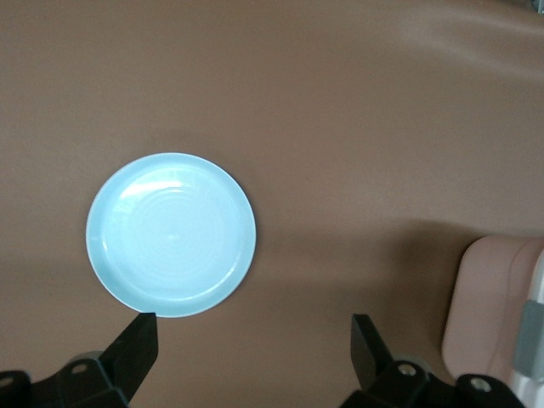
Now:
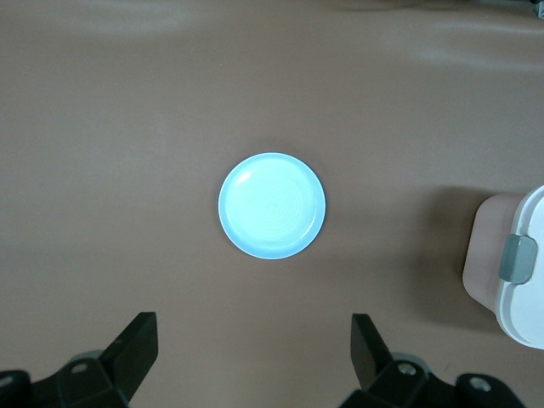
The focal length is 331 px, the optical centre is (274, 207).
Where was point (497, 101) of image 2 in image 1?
[490, 113]
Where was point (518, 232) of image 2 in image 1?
[540, 299]
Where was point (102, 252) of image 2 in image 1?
out of view
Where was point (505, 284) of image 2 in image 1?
[522, 379]
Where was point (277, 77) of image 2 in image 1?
[198, 46]
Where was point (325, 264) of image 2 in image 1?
[251, 325]
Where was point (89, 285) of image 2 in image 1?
out of view
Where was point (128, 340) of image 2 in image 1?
on the gripper
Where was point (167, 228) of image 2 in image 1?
[0, 260]
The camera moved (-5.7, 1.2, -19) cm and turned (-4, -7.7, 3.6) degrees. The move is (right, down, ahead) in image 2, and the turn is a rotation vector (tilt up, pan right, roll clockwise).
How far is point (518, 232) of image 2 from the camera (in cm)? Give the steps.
In image 1: (540, 299)
Lens distortion: small
Corrected for the turn = (540, 299) rotated by (4, 7.7, -3.6) degrees = (623, 265)
Disparity in x = 623 − 518 = 105 px
Pixels from centre = 623 − 274 = 349 px
Depth = (focal length × move right − pixels from centre × move ahead) / disparity = (331 × (-5.7) − 349 × (-19)) / 105 = (-1886.7 − (-6631)) / 105 = 4744.3 / 105 = 45.2 cm
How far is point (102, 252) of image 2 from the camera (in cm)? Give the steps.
In image 1: out of view, so can't triangulate
Depth ≈ 59.6 cm
